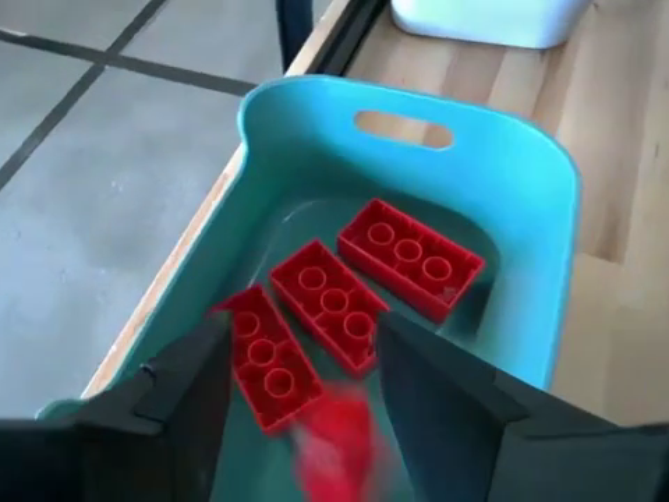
Give me the fingertip distance to the blurred red block at (331, 439). Answer in centimeters. Leave out the unit.
=> 10.1
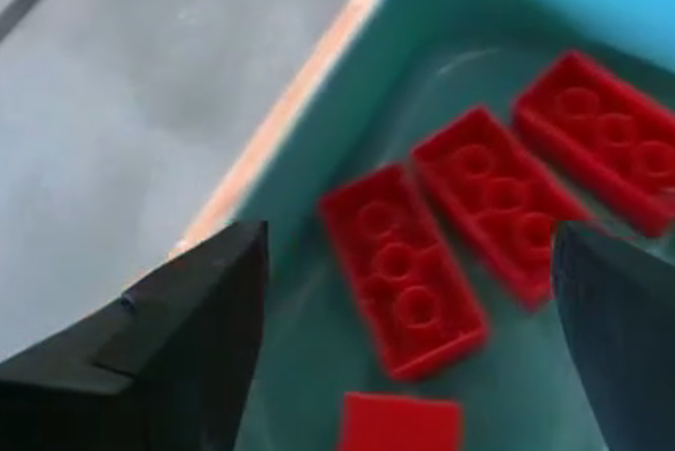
Give me the fingertip distance to the small red block at (400, 434). Answer in centimeters. Leave out the unit.
=> 8.4
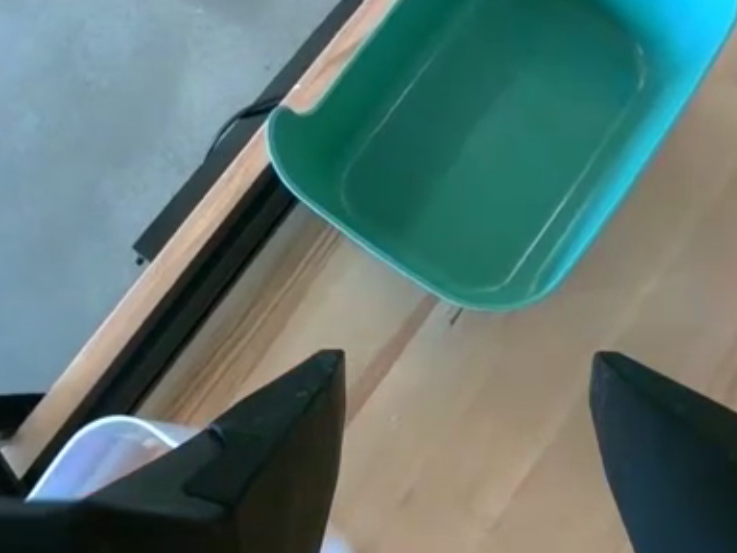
Give me the fingertip distance to the teal bin at (505, 125). Answer in centimeters. Leave out the unit.
=> 25.5
